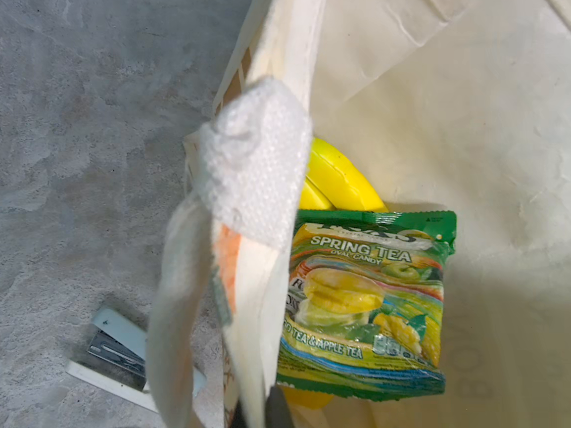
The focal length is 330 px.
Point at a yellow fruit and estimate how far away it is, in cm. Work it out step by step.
Location: (334, 174)
Edge pixels: (327, 198), (357, 169)
Apparent size = sqrt((357 - 327)^2 + (198 - 169)^2) = 42 px
Actual size: about 3.3 cm
Depth = focal length * actual size / apparent size = 330 * 3.3 / 42 = 25.9 cm
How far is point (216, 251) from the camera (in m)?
0.069
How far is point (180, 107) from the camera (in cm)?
37.7
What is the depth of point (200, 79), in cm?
39.5
